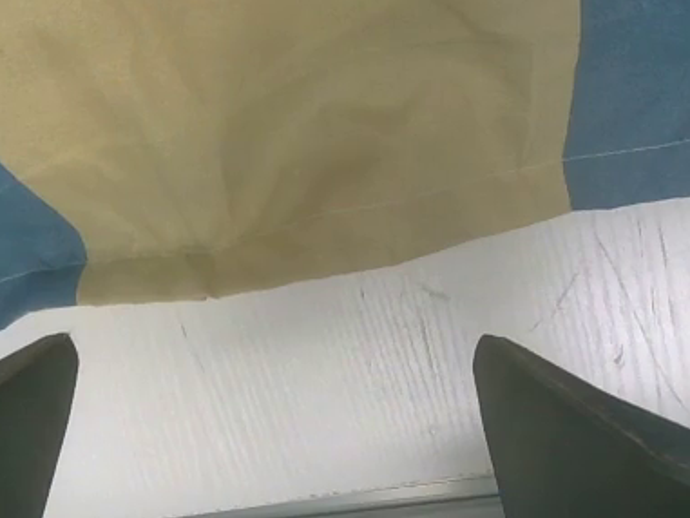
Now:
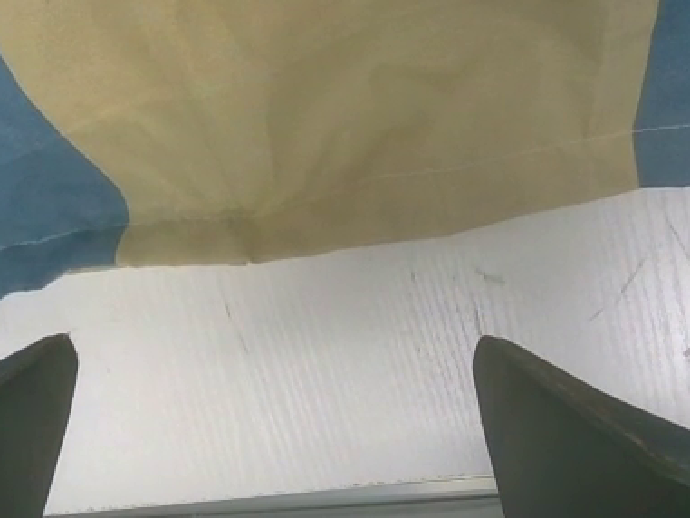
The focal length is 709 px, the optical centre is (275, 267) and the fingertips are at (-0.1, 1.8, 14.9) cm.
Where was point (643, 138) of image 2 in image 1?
[572, 166]
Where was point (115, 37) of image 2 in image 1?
[71, 82]
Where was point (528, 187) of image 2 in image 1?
[470, 214]
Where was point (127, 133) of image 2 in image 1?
[84, 176]
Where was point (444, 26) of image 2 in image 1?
[388, 65]
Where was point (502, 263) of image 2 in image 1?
[446, 281]
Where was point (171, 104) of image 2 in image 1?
[127, 148]
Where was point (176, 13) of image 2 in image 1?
[130, 63]
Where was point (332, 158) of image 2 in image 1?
[284, 194]
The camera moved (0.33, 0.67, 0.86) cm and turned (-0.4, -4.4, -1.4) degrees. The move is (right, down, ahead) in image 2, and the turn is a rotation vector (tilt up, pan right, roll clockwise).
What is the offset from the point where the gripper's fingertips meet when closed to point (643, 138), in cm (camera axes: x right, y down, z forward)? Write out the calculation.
Match in image 1: (572, 166)
Lens distortion: small
Corrected for the turn = (572, 166) rotated by (0.4, 4.4, 1.4) degrees = (641, 165)
Shift in y = 165 - 138 = 27 px
Pixels from centre = 165 - 267 = -102 px
Depth = (focal length * move down - pixels from centre * move ahead) / shift = (709 * 0.67 - (-102) * 0.86) / 27 = (475.03 - (-87.72)) / 27 = 562.75 / 27 = 20.8 cm
Right of the camera ~ 10.9 cm
Down from the camera ~ -3.8 cm
From the fingertips = (right, down, depth) - fingertips = (10.9, -3.8, 20.8) - (-0.1, 1.8, 14.9) = (11.0, -5.6, 5.9) cm
Between the fingers? no
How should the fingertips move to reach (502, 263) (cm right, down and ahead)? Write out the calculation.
Match in image 1: (446, 281)
Lens distortion: small
Corrected for the turn = (446, 281) rotated by (0.4, 4.4, 1.4) degrees = (504, 281)
Shift in y = 281 - 263 = 18 px
Pixels from centre = 281 - 267 = 14 px
Depth = (focal length * move down - pixels from centre * move ahead) / shift = (709 * 0.67 - 14 * 0.86) / 18 = (475.03 - 12.04) / 18 = 462.99 / 18 = 25.7 cm
Right of the camera = (x - centre x) * depth / focal length = (502 - 275) * 25.7 / 709 = 8.2 cm
Down from the camera = (y - centre y) * depth / focal length = (263 - 267) * 25.7 / 709 = -0.1 cm
From the fingertips = (right, down, depth) - fingertips = (8.2, -0.1, 25.7) - (-0.1, 1.8, 14.9) = (8.3, -1.9, 10.8) cm
Between the fingers? no
